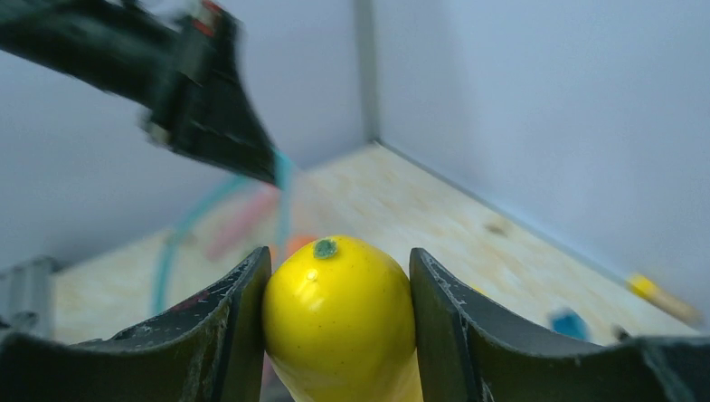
When the spot at (494, 262) and the spot at (204, 62) are compared by distance to the camera, the closer is the spot at (204, 62).
Subtracting the depth of the spot at (145, 297) from that of the spot at (99, 246) gives 10.4 centimetres.
The spot at (494, 262) lies at a distance from the spot at (161, 345) of about 63.4 centimetres.
From the look of it, the spot at (161, 345) is 6.2 centimetres from the camera.
The spot at (145, 297) and the spot at (251, 77) are 43.9 centimetres apart.
Relative to the camera, the spot at (297, 92) sits at a depth of 81.9 centimetres.
The camera's distance to the spot at (251, 77) comes out to 75.5 centimetres.
